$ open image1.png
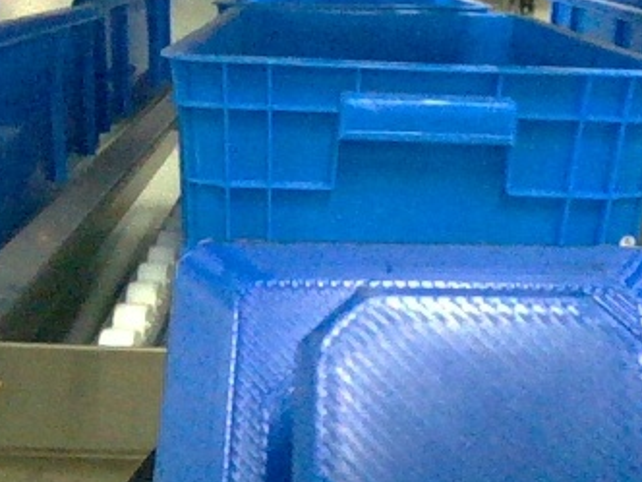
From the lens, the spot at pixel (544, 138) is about 483 mm away.
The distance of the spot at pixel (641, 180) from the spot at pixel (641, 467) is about 481 mm.
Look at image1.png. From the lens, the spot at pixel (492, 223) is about 507 mm away.
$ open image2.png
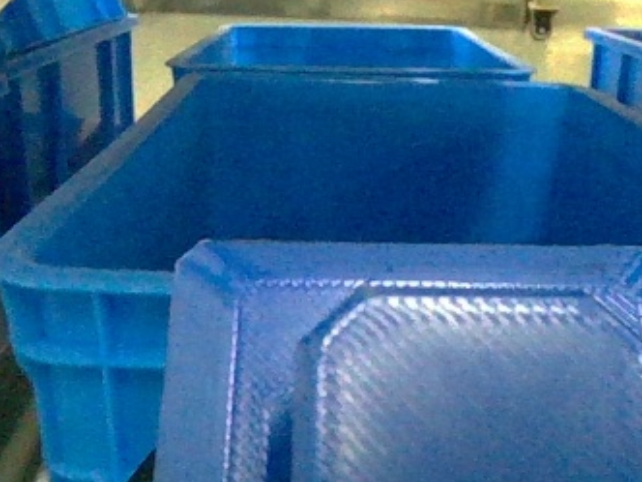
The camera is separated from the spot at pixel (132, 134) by 430 mm.
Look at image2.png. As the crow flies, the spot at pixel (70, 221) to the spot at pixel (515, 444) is 263 mm.
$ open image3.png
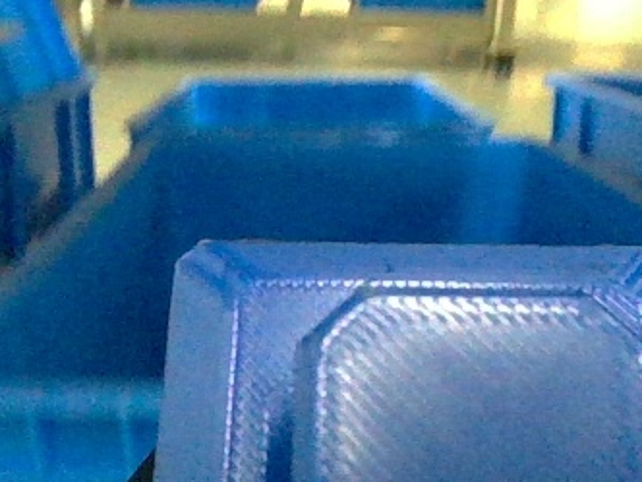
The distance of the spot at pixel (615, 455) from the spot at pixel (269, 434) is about 27 mm.
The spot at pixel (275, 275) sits 65 mm from the camera.
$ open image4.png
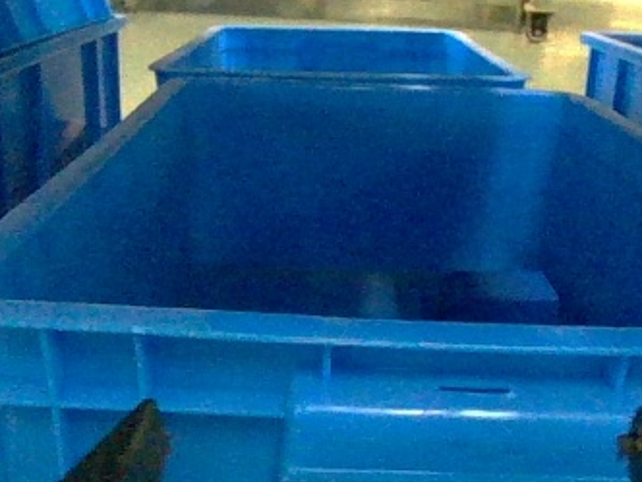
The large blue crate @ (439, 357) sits 217 mm from the camera.
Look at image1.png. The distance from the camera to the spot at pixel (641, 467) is 61 mm.
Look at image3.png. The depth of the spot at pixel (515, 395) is 61 mm.
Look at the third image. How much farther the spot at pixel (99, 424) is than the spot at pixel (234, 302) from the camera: 154 mm.
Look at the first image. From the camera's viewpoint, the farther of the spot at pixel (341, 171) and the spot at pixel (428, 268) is the spot at pixel (341, 171).
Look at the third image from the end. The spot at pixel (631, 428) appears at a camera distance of 61 mm.
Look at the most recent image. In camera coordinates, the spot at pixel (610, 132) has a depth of 515 mm.
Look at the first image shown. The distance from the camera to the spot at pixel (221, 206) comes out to 498 mm.
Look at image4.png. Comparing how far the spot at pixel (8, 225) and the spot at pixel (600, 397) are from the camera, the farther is the spot at pixel (8, 225).
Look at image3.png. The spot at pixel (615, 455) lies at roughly 60 mm from the camera.
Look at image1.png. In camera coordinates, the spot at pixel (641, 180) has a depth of 502 mm.
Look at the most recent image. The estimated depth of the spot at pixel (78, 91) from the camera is 890 mm.
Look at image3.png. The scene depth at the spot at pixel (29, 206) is 806 mm.
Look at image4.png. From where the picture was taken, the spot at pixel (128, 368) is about 219 mm away.
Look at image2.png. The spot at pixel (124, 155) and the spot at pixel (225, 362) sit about 341 mm from each other.
